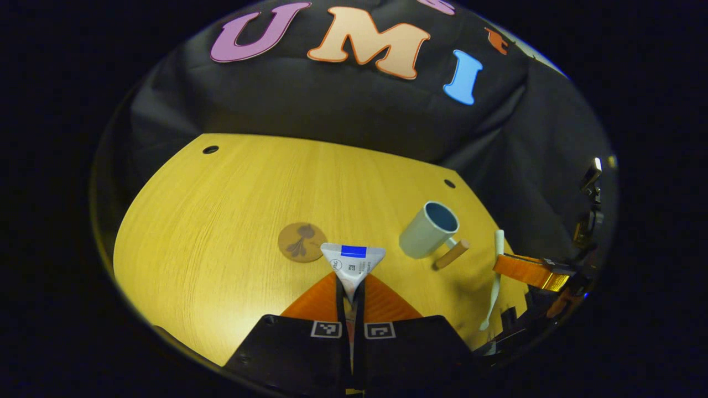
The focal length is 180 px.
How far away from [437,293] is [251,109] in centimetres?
72.4

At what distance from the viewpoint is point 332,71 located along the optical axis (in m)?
0.371

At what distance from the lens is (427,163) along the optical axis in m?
0.712

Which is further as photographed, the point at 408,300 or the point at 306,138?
the point at 306,138

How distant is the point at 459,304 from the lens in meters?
0.249

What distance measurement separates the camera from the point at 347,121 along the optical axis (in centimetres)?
52.0

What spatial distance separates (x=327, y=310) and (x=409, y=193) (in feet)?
1.505

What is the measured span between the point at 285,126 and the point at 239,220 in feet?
1.285

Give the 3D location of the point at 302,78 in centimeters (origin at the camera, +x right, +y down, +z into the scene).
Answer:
(-15.1, -41.3, 37.2)

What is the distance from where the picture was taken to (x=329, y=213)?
0.352 m

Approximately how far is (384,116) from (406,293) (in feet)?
1.879

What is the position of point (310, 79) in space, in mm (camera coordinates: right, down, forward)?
(-129, -411, 380)

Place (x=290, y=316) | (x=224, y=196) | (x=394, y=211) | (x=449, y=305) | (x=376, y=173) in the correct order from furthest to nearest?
(x=376, y=173) > (x=394, y=211) > (x=224, y=196) > (x=449, y=305) > (x=290, y=316)

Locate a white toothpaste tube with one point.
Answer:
[354,264]

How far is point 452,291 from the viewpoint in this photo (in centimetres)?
27.4

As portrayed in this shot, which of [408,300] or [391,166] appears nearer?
[408,300]

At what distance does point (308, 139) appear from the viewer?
552mm

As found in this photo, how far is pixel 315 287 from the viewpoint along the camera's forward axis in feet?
0.363
